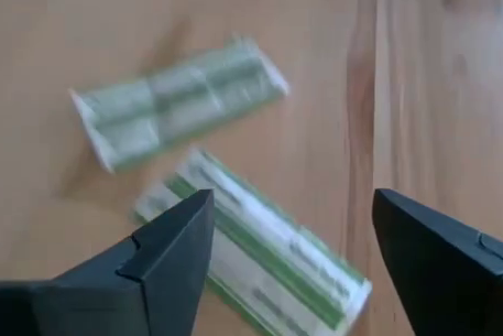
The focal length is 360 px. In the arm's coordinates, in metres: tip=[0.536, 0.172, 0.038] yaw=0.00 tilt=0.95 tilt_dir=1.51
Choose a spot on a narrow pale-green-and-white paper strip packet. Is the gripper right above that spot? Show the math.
Narrow pale-green-and-white paper strip packet: pixel (282, 279)
Spot straight below the gripper: (285, 239)
Offset right in the image ≈ -0.002 m
Offset up in the image ≈ -0.015 m
Image right, in the arm's axes = (cos(yaw), sin(yaw)) = (cos(0.00), sin(0.00)) = (1.000, 0.000)
Image up, in the arm's axes = (-sin(yaw), cos(yaw)) = (0.000, 1.000)
Move = offset right × image right + offset up × image up = -0.002 × (1.000, 0.000) + (-0.015) × (0.000, 1.000) = (-0.002, -0.015) m
New position = tip + move = (0.536, 0.172) + (-0.002, -0.015) = (0.534, 0.157) m
Distance to move = √((-0.002)² + (-0.015)²) = 0.015 m
Lined up (within 0.02 m)? 0.015 < 0.02, so yes
